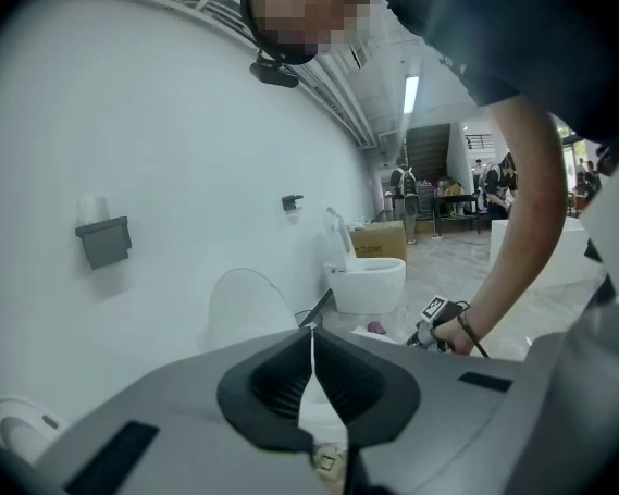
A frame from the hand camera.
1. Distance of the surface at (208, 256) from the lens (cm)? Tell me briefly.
73 cm from the camera.
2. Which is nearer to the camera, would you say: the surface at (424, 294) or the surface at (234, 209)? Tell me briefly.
the surface at (234, 209)
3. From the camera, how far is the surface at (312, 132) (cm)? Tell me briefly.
I'd say 177 cm.
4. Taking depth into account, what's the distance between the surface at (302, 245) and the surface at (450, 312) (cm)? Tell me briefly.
About 122 cm, straight-line.
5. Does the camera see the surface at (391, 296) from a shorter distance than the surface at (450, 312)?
nope
